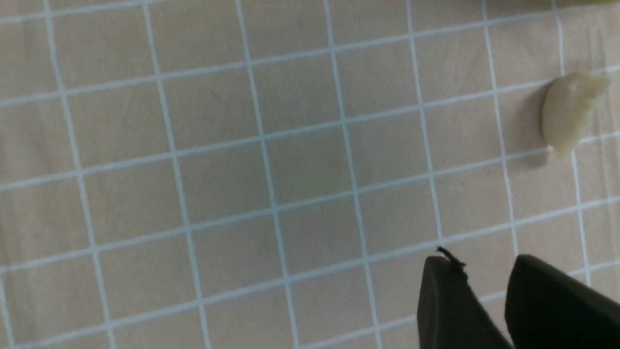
<question>what is distance of the point at (412, 326) to the camera
In cm, please.</question>
<answer>27.4</answer>
<question>Give me the range from the camera to the point at (597, 185). In cm, please.</question>
<answer>29.6</answer>
<question>Give the depth of the point at (319, 307) relative to the camera. In cm, please.</question>
<answer>26.2</answer>
